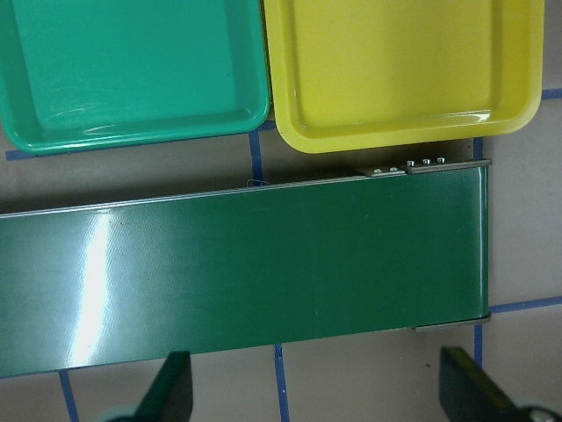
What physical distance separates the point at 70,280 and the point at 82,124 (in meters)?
0.153

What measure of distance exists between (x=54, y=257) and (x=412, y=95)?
378 mm

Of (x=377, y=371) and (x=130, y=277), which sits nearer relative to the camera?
(x=130, y=277)

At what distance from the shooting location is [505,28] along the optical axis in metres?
0.407

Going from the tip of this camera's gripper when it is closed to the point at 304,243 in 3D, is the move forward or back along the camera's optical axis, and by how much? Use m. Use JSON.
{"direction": "forward", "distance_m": 0.216}

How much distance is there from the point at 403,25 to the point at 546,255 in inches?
12.04

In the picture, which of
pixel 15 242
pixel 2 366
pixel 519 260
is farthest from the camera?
pixel 519 260

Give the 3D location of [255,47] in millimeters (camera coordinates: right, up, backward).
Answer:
(-25, 154, -382)

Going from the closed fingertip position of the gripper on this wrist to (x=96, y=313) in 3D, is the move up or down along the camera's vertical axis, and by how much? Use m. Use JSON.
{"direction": "down", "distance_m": 0.037}

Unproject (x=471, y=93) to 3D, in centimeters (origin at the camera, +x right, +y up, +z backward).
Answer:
(19.7, 12.2, -42.4)

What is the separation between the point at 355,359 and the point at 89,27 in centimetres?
45.0

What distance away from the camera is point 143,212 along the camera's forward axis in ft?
1.183

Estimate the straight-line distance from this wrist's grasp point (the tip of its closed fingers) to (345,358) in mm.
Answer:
345

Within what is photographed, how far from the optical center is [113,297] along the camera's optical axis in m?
0.376

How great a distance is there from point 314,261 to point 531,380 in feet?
1.131

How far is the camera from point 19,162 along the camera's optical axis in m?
0.412

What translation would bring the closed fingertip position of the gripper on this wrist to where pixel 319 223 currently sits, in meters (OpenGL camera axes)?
(0.021, 0.046, -0.214)

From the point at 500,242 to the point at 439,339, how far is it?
13.4cm

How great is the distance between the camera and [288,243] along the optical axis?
376 millimetres

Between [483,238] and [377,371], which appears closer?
[483,238]

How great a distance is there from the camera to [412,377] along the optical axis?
19.30 inches

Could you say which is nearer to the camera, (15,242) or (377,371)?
(15,242)

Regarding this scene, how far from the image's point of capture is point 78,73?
1.299 feet

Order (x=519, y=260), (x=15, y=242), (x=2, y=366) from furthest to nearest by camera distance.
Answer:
(x=519, y=260)
(x=2, y=366)
(x=15, y=242)

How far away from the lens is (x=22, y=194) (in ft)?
1.374

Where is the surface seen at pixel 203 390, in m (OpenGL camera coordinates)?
(-0.093, -0.209, -0.476)

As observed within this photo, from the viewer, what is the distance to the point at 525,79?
40.2 centimetres
